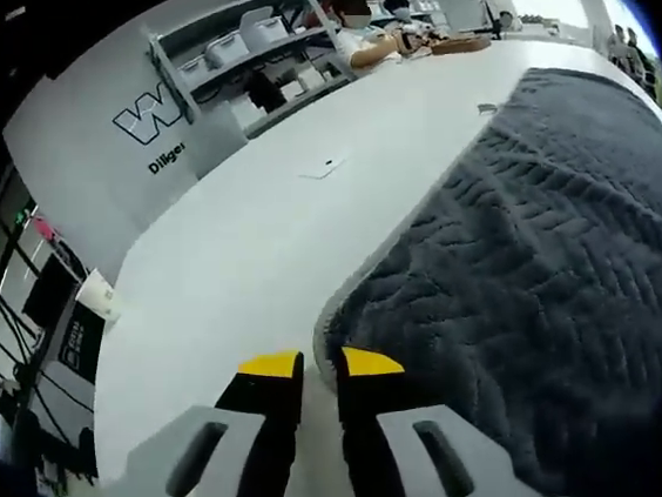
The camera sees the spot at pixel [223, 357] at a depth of 0.16 m.
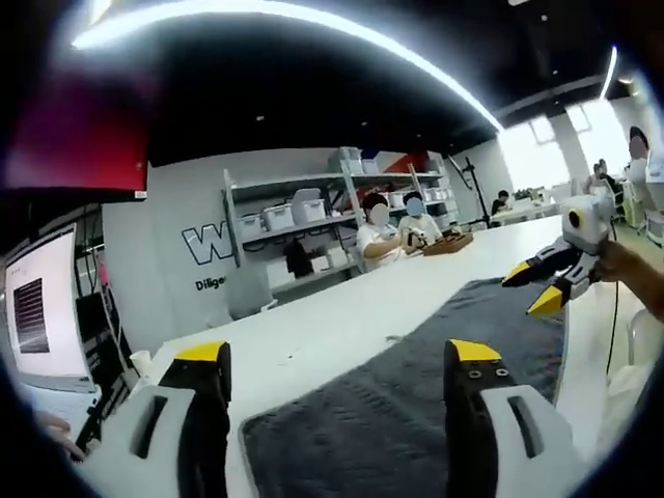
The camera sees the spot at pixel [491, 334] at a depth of 0.29 m.
